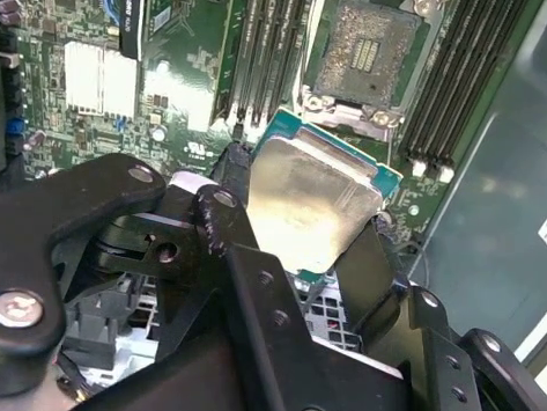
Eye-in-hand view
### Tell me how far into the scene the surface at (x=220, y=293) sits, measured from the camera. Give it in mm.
86 mm

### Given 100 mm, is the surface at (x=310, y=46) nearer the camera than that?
No

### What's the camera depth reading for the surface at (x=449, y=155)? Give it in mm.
319 mm

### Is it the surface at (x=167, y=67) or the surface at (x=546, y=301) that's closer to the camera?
The surface at (x=546, y=301)

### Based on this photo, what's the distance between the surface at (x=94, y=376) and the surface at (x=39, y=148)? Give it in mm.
167 mm

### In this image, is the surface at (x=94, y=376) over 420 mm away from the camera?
No

